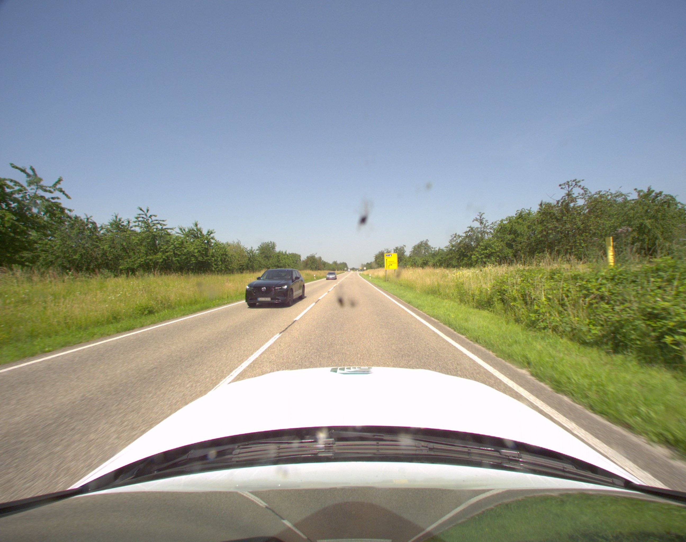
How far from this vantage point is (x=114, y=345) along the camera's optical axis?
5.62m

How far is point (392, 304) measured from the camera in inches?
453

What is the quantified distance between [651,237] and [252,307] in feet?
106

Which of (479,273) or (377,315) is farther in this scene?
(479,273)

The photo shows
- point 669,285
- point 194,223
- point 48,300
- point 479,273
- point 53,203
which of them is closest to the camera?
point 669,285

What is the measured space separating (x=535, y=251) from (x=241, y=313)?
81.8ft

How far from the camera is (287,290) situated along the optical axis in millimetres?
11671

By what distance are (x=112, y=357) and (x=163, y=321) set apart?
3.98 metres

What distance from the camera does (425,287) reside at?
16834mm

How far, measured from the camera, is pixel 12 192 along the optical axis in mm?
13551

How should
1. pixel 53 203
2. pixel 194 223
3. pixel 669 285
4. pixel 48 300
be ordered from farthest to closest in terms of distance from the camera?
pixel 194 223 > pixel 53 203 > pixel 48 300 > pixel 669 285

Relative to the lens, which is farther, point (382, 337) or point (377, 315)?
point (377, 315)

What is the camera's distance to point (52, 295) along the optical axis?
887 centimetres

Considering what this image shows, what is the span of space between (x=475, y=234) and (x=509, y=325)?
109ft

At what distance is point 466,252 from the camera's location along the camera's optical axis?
3654 cm

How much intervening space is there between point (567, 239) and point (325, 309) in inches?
878

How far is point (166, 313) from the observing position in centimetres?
986

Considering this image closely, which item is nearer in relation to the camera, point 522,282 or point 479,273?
point 522,282

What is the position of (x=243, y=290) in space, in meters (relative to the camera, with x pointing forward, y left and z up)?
(19.09, 7.79, -1.57)

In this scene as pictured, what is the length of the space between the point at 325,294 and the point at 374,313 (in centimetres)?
760

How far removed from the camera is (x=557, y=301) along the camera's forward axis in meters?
6.12

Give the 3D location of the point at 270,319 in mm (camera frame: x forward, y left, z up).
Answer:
(8324, 2519, -1591)

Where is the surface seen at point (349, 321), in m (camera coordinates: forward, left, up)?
(7.71, -0.04, -1.55)
